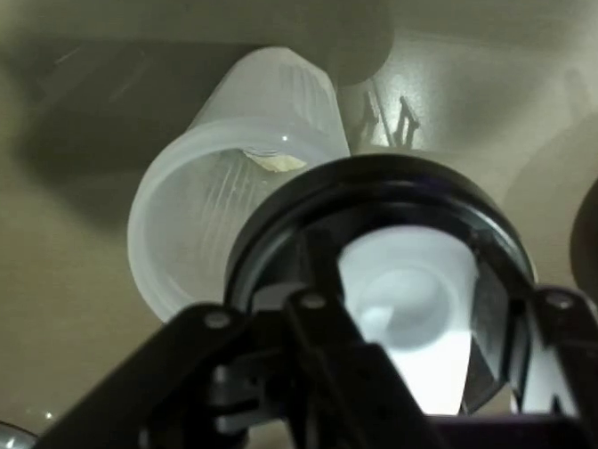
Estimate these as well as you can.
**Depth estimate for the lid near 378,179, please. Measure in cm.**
The camera sees the lid near 378,179 at a depth of 16.9 centimetres.

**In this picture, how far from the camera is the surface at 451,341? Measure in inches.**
The depth of the surface at 451,341 is 6.6 inches.

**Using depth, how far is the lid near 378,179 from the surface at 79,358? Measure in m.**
A straight line from the lid near 378,179 to the surface at 79,358 would be 0.388 metres long.

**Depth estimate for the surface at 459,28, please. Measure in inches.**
The surface at 459,28 lies at roughly 14.7 inches from the camera.

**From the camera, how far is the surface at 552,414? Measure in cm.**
In this image, the depth of the surface at 552,414 is roughly 10.0 centimetres.

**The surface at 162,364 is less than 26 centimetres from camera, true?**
yes

